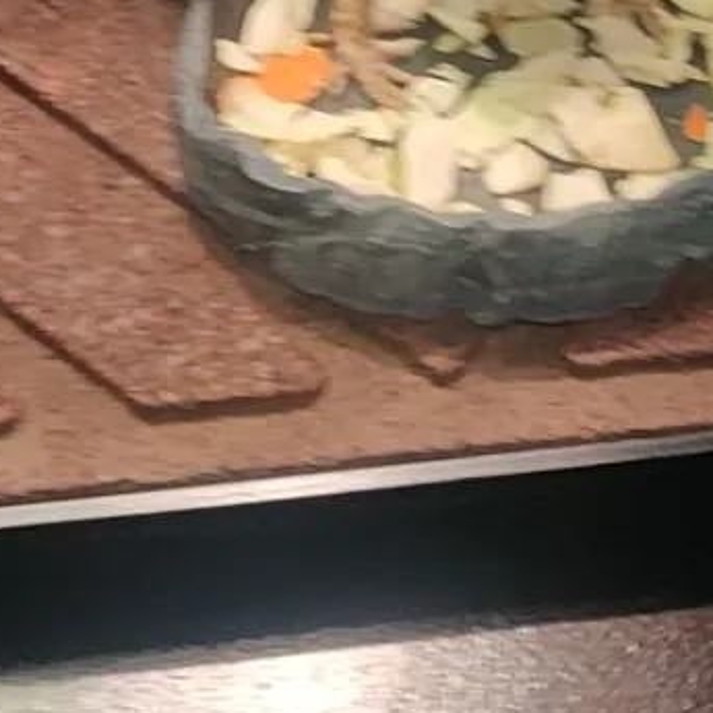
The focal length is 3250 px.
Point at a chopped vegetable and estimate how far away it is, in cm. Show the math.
Position in the image: (614, 129)
Edge pixels: (554, 102), (678, 160)
Apparent span = √((678 − 554)² + (160 − 102)²) = 137 px
Physical span ≈ 3.7 cm
Depth = focal length × physical span / apparent span = 3250 × 3.7 / 137 = 87.8 cm
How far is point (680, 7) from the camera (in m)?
0.933
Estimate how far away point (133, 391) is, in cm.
83.2
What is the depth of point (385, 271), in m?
0.842
